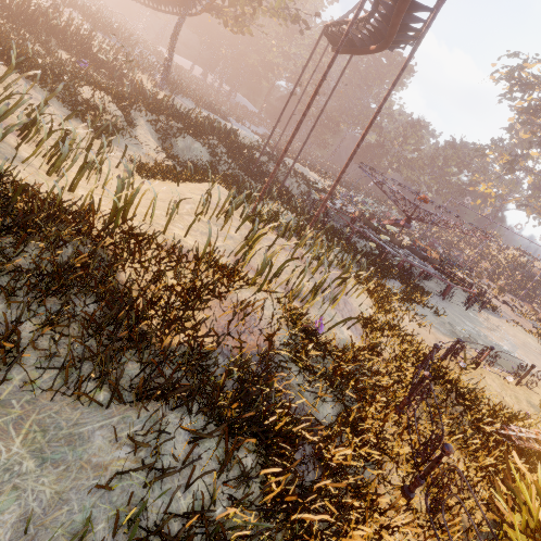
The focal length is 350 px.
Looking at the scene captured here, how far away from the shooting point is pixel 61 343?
14.2ft

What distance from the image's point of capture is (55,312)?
4.35m

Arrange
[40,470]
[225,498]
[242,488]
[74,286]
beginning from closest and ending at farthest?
[40,470], [225,498], [242,488], [74,286]

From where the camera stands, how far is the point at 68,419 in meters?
3.52

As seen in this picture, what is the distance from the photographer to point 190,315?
17.6ft

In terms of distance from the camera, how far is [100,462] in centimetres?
328

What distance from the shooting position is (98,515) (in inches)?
117

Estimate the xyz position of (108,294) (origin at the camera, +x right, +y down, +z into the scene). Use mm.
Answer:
(-2182, 305, 4821)

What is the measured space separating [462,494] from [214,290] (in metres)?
5.88

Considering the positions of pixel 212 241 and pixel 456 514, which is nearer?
pixel 456 514

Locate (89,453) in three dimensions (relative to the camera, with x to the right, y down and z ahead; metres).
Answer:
(-1.60, 1.60, 3.31)

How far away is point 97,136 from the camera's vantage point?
1139 cm

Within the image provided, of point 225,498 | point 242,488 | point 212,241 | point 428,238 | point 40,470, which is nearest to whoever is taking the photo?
point 40,470

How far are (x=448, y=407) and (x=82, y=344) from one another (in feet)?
27.3

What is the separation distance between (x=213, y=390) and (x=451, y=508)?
481 cm

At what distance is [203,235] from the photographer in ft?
28.3

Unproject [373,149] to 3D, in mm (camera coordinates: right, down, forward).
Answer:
(19033, -22536, 61807)

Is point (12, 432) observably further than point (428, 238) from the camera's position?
No

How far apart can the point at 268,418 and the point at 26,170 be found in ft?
21.7

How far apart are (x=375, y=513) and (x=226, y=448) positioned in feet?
9.84

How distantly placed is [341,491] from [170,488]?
10.8 ft

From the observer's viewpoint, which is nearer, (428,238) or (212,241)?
(212,241)

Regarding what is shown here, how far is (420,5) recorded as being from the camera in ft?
34.2
